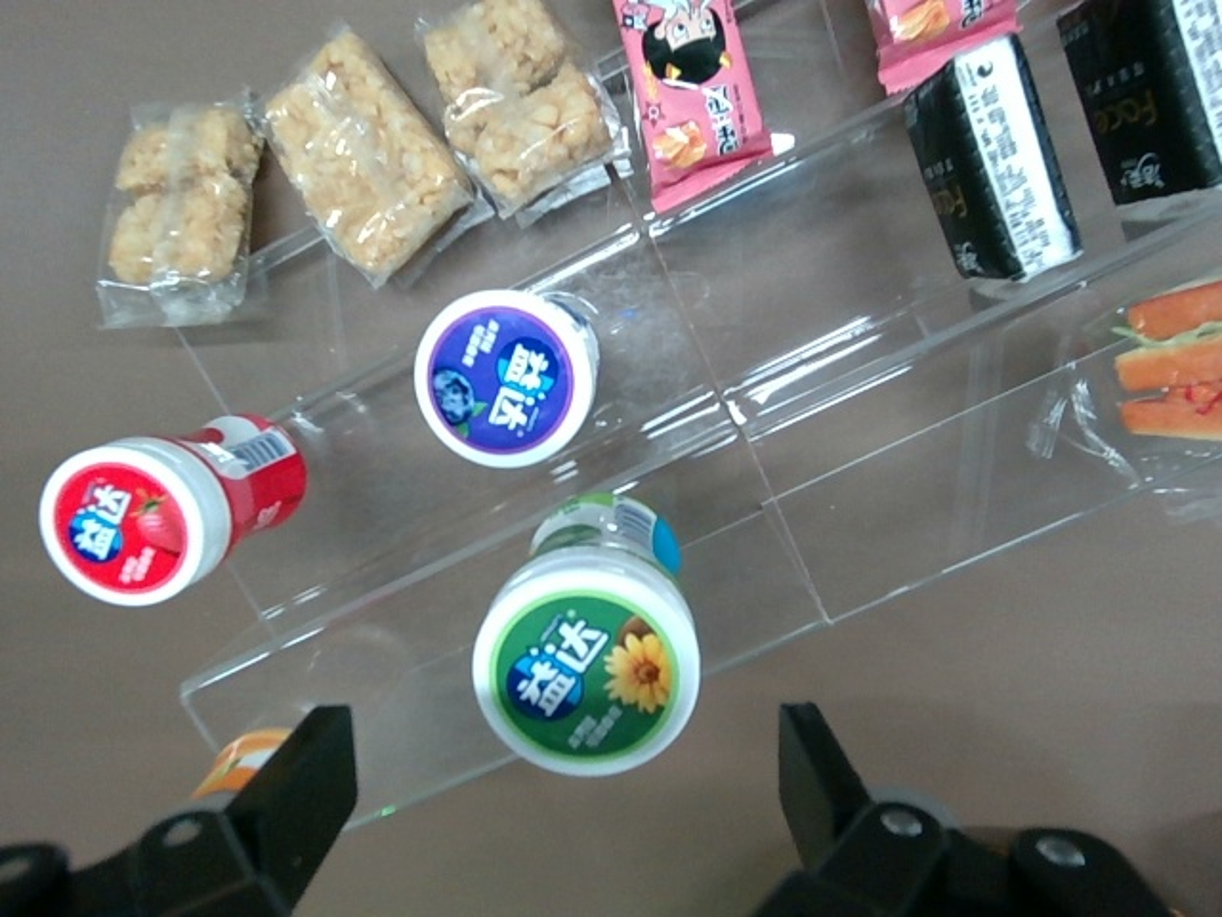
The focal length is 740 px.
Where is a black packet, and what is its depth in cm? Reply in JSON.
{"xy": [978, 132], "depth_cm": 22.8}
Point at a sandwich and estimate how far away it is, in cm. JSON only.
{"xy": [1173, 363], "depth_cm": 21.5}
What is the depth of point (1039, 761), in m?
0.421
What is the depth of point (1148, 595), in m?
0.399
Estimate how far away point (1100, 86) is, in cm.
25.2
